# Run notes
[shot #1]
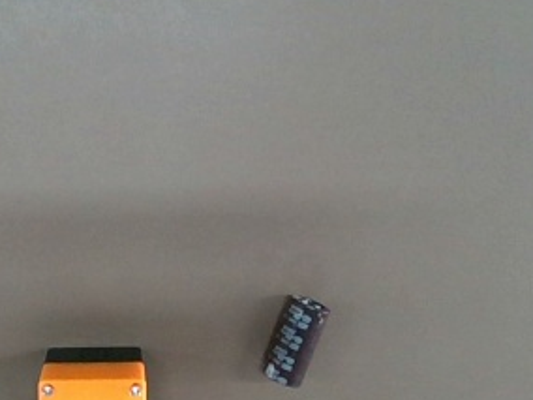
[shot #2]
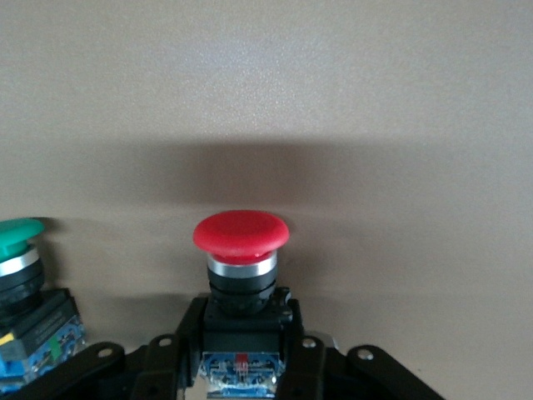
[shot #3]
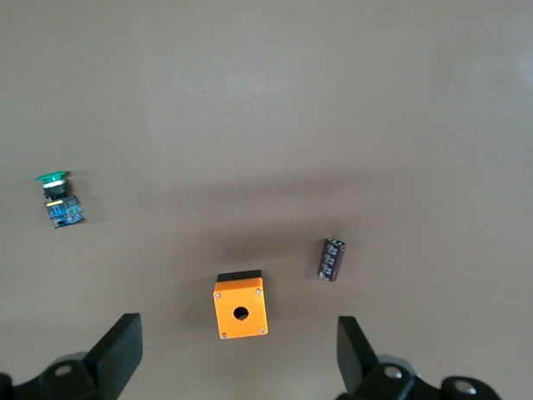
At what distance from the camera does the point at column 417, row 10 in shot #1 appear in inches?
~21.0 inches
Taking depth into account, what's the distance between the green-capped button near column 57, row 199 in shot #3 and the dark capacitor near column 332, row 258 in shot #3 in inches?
~16.4 inches
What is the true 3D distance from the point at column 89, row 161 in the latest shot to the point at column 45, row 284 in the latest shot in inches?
~8.6 inches
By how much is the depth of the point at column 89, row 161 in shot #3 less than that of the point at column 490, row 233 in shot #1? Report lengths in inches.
3.1 inches
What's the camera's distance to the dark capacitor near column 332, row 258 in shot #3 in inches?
~20.4 inches
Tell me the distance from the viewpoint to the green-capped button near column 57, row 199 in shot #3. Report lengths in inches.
~18.8 inches
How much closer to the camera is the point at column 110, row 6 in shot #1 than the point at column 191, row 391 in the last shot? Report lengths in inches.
3.8 inches
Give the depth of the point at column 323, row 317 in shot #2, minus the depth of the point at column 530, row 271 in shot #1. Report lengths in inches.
-16.7 inches
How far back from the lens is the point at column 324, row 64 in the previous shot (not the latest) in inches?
~5.3 inches
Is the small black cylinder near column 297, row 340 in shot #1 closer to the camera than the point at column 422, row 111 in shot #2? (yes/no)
No
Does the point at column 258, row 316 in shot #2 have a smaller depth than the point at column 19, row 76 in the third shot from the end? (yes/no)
Yes
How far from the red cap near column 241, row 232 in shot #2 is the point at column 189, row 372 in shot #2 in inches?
~2.3 inches
